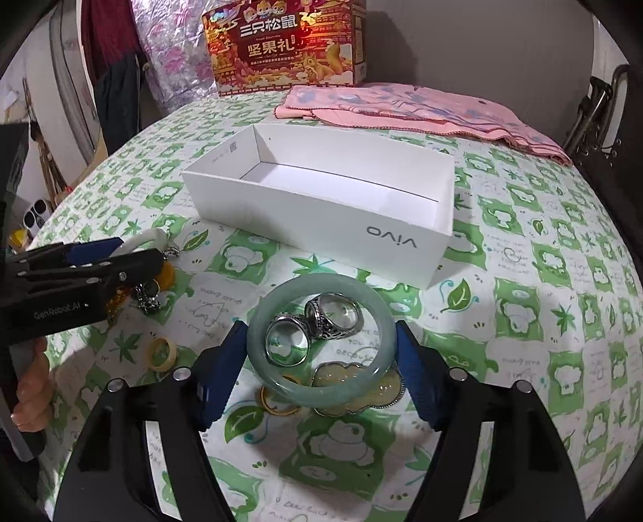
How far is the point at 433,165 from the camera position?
167 millimetres

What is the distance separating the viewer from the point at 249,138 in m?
0.207

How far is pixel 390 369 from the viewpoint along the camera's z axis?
10.8cm

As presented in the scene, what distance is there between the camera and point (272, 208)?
0.139 metres

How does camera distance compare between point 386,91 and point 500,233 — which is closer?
point 500,233

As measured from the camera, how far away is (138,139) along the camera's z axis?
39.3 cm

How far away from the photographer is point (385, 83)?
1.603 ft

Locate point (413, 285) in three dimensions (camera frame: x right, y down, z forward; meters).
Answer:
(0.054, 0.013, 0.137)

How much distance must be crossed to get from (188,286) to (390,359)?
0.130 metres

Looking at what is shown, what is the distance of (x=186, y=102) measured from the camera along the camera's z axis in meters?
0.684

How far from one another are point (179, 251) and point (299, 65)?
51.3cm

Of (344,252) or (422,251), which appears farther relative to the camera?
(344,252)

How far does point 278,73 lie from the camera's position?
454mm

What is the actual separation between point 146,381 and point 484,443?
0.605 feet

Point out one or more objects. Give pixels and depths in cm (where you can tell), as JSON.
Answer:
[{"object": "pale pendant", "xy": [383, 391], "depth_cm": 10.2}, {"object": "white box", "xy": [321, 208], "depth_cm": 12.4}, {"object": "green bangle", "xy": [321, 341]}]

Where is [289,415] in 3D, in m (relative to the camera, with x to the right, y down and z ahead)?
(-0.014, 0.070, 0.099)

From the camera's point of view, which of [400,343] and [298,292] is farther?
[298,292]

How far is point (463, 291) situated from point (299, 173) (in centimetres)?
16.7
